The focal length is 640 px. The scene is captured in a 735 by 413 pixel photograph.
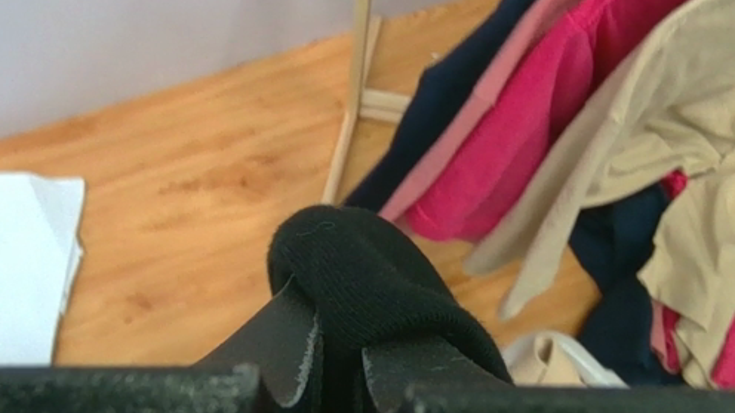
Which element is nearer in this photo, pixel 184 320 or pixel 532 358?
pixel 532 358

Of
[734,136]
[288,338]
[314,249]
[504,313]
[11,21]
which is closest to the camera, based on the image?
[288,338]

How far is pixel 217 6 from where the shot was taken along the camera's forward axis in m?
0.66

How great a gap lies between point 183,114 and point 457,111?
41.3 cm

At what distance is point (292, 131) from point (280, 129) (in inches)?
0.54

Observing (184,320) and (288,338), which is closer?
(288,338)

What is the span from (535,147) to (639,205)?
252 millimetres

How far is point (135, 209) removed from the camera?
2.189ft

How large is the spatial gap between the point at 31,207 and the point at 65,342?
0.491 feet

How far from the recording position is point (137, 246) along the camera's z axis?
0.65 metres

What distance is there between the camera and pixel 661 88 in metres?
0.41

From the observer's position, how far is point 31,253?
24.72 inches

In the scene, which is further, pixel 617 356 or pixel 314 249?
pixel 617 356

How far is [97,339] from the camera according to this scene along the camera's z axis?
0.61 m

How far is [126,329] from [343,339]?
58.0 centimetres

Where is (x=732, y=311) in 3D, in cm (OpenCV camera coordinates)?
(32.0, 9.2, 57.7)

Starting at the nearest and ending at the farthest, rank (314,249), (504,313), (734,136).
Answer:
1. (314,249)
2. (504,313)
3. (734,136)

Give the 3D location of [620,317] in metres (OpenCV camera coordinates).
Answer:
(0.229, 0.101, 0.598)

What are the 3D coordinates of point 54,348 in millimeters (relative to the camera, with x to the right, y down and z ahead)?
(-296, 134, 599)

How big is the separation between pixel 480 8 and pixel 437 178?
1.486 ft

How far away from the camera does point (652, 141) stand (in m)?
0.61

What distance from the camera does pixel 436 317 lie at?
0.301 ft

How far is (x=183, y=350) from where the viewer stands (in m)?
0.61
